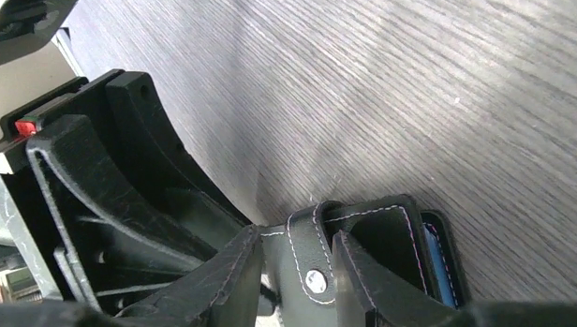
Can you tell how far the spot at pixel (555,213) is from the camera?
9.7cm
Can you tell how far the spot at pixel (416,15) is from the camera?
11.7cm
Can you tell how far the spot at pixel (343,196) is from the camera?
16.3cm
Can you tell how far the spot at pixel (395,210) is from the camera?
12.6cm
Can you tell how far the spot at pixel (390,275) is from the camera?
9.3cm
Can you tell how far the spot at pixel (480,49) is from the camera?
10.4cm
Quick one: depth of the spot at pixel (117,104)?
18.1cm
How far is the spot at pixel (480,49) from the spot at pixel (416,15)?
2.2cm
